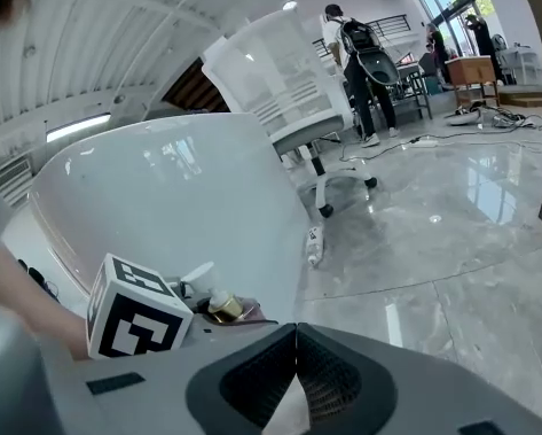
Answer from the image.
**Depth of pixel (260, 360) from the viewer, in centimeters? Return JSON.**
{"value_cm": 6}

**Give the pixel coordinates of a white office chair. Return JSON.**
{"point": [298, 101]}

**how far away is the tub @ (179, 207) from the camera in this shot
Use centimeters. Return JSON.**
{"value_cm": 29}

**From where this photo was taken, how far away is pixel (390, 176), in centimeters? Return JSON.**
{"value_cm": 83}

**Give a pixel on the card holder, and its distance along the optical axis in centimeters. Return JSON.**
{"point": null, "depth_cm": null}

